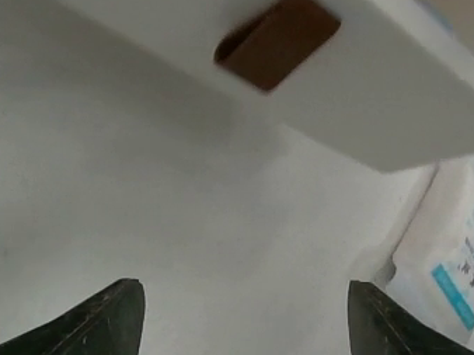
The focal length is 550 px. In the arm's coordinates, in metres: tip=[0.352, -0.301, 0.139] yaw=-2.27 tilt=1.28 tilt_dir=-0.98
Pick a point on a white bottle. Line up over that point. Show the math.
White bottle: pixel (446, 257)
Where the gripper would land: (62, 326)
Error right in the image ≈ 0.246 m
Error up in the image ≈ 0.063 m
Image right, in the arm's axes = (cos(yaw), sin(yaw)) = (cos(-2.27), sin(-2.27)) = (-0.644, -0.765)
Image up, in the arm's axes = (-sin(yaw), cos(yaw)) = (0.765, -0.644)
Move = error right × image right + error up × image up = 0.246 × (-0.644, -0.765) + 0.063 × (0.765, -0.644) = (-0.110, -0.229) m
Target = tip + move = (0.352, -0.301) + (-0.110, -0.229) = (0.242, -0.530) m
Distance to move = √((-0.110)² + (-0.229)²) = 0.254 m
Already lined up (within 0.02 m)? 0.254 ≥ 0.02, so no
